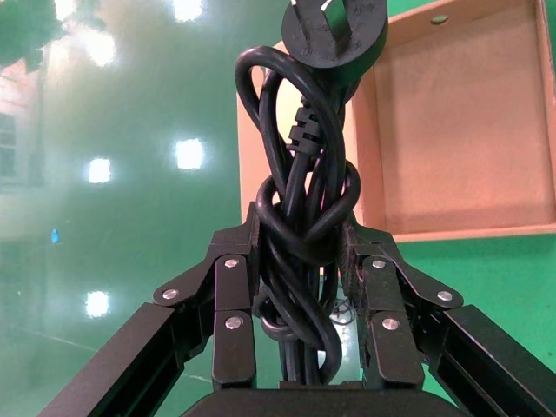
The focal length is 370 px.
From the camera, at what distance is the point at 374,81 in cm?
40.7

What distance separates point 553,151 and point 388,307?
0.311 meters

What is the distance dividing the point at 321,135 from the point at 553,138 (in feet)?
0.931

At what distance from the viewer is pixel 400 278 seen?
0.385ft

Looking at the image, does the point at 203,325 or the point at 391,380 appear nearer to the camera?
the point at 391,380

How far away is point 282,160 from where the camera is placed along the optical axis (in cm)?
14.6

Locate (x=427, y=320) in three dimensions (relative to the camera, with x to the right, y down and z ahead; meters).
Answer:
(0.043, 0.032, 0.108)

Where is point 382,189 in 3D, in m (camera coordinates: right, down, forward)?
(0.112, -0.020, 0.401)

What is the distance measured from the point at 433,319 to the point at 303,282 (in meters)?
0.051

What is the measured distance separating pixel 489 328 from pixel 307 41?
104 millimetres

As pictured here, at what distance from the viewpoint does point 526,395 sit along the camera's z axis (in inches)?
3.14

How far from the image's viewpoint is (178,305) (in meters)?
0.103

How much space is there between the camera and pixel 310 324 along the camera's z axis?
14.5 centimetres

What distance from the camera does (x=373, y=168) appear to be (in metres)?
0.389

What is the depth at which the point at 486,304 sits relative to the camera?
0.356 metres

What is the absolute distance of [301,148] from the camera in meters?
0.141

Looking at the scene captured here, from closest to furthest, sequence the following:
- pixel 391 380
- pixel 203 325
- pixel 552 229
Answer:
pixel 391 380, pixel 203 325, pixel 552 229

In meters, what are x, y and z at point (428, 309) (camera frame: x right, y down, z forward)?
(0.043, 0.029, 0.107)

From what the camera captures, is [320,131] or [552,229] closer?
[320,131]

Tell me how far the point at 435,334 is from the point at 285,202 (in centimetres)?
6.7

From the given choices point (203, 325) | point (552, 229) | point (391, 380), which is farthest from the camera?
point (552, 229)

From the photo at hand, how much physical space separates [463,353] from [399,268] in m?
0.030

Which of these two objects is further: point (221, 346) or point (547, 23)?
point (547, 23)
